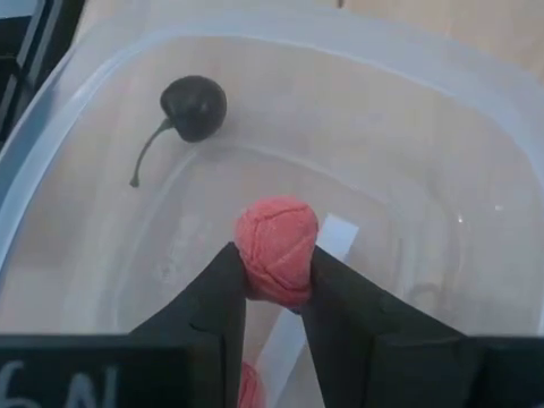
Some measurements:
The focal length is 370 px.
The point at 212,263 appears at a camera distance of 0.087 m.
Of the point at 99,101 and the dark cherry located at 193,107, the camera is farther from the point at 99,101.
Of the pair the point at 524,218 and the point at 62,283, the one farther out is the point at 62,283.
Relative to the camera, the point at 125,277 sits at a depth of 0.155 m.
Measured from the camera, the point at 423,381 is 0.049 m away.
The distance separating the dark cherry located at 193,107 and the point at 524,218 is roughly 0.122 m.
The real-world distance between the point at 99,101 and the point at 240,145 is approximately 0.081 m.
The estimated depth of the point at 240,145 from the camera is 0.157 m.
